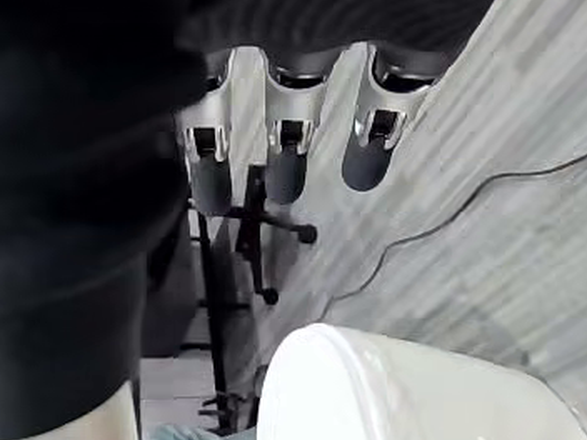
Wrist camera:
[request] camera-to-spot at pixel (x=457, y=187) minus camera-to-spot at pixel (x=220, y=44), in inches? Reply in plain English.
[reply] 38.0 inches behind.
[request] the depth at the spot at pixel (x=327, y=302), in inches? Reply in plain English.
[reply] Maybe 61.1 inches.
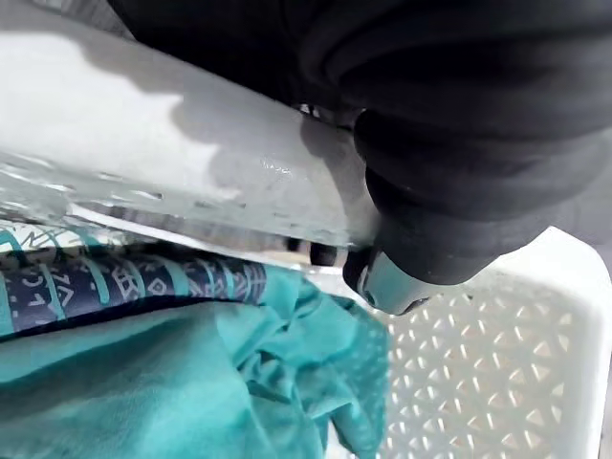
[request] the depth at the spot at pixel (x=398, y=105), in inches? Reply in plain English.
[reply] Maybe 2.0 inches.
